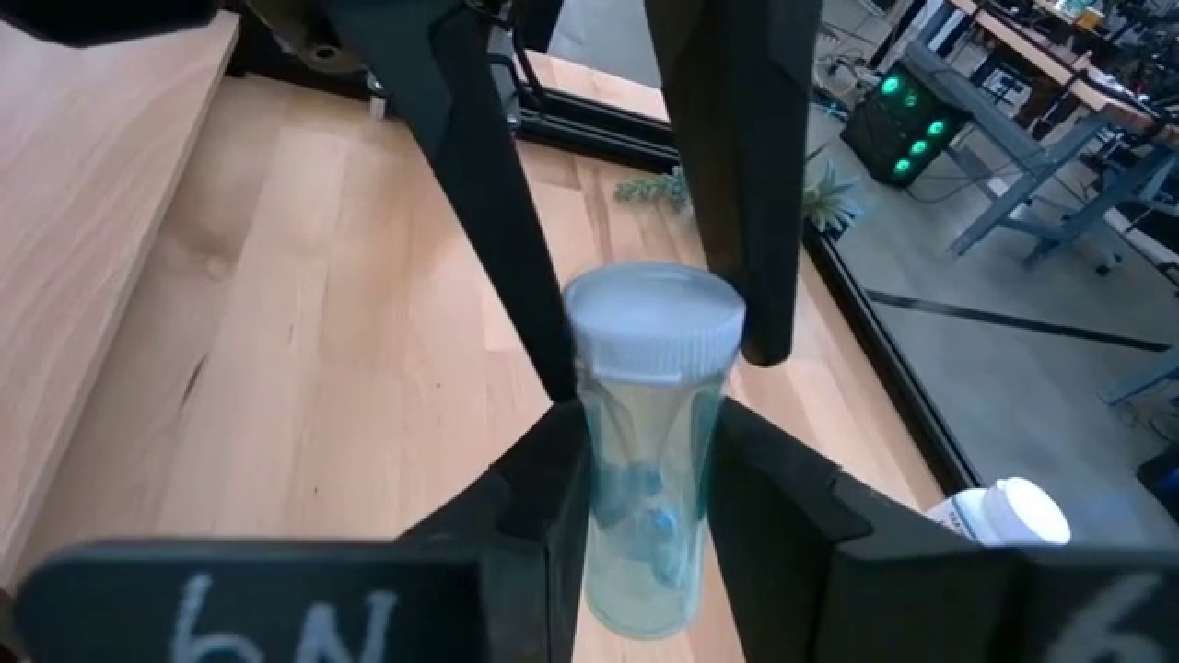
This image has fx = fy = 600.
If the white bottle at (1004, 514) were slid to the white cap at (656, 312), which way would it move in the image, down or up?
Up.
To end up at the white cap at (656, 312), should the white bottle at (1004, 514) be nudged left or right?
Left.
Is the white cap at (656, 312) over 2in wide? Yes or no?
No.
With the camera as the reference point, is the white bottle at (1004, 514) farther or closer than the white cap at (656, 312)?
Farther.
